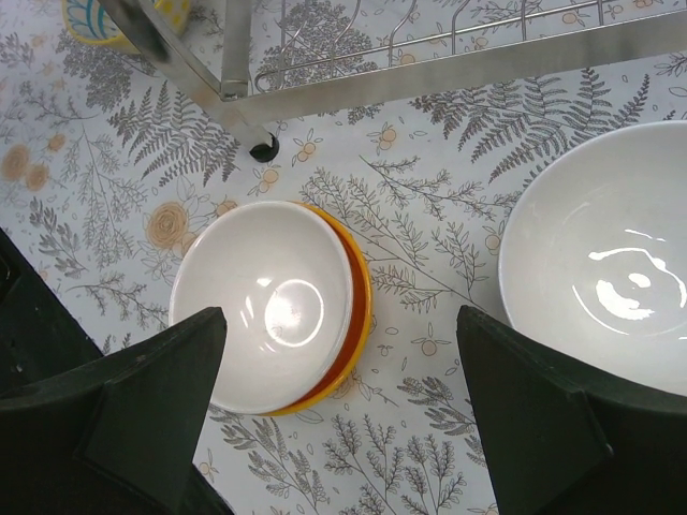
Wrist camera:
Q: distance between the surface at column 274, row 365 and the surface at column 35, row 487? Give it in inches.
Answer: 7.7 inches
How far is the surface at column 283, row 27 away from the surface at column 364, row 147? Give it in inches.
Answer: 5.5 inches
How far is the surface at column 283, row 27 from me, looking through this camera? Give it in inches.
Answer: 13.8 inches
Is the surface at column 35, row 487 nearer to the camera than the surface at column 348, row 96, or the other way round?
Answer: The surface at column 35, row 487
